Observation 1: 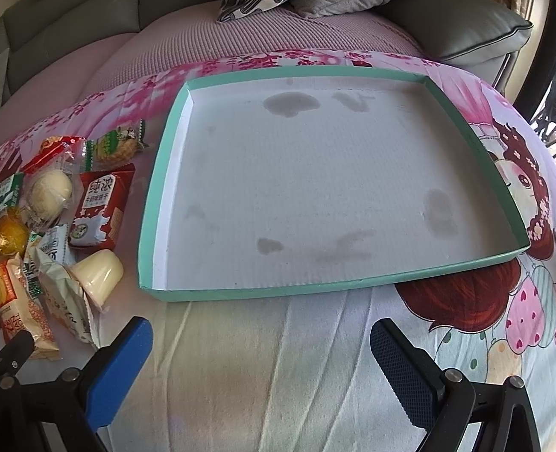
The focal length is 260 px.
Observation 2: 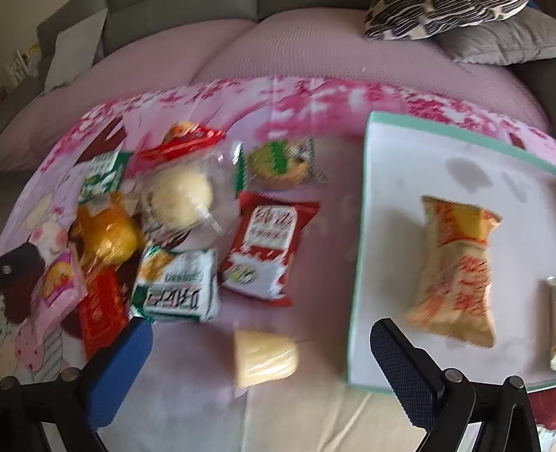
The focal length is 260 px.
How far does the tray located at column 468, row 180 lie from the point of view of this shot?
Roughly 8.0 inches from the viewpoint.
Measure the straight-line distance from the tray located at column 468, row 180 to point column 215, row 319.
roughly 10.2 inches
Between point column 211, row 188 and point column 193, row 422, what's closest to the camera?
Point column 193, row 422 is closer.
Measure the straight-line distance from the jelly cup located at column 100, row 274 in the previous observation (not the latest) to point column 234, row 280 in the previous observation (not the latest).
Estimated: 3.8 inches.
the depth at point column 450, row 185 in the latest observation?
Somewhere near 8.0 inches.
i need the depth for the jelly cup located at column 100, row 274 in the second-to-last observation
The jelly cup located at column 100, row 274 in the second-to-last observation sits about 5.9 inches away.
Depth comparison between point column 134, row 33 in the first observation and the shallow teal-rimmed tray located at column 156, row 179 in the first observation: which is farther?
Point column 134, row 33 in the first observation is further.
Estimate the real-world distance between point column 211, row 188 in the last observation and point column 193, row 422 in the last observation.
Roughly 7.0 inches in a straight line.
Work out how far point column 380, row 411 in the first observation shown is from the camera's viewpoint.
Estimated at 4.7 inches.
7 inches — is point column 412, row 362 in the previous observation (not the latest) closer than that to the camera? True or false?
true
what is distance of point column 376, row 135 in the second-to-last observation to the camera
9.0 inches from the camera.
